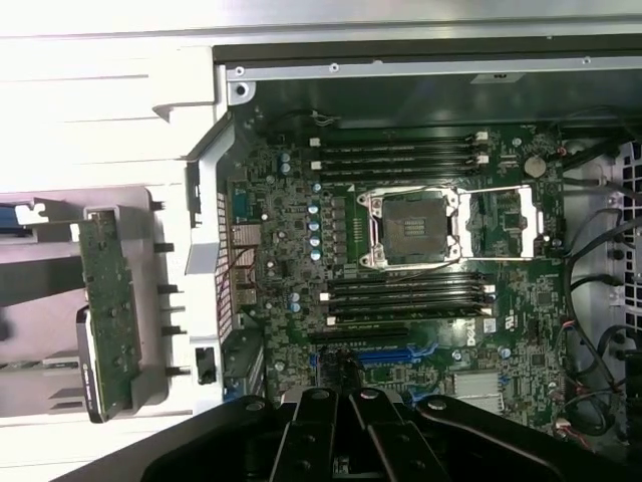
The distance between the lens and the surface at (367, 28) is 0.373 m.
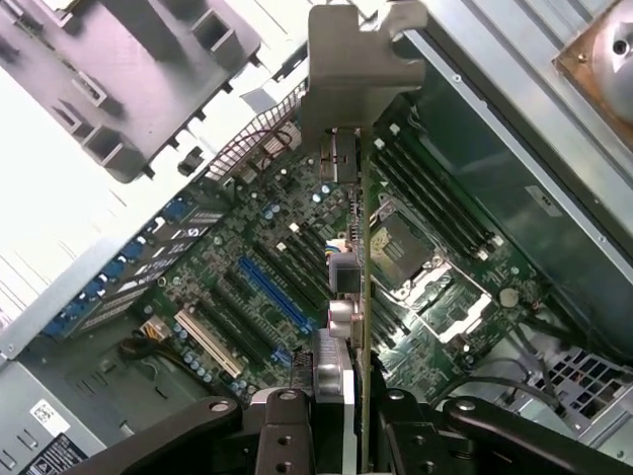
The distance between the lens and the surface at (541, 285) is 0.400 m.
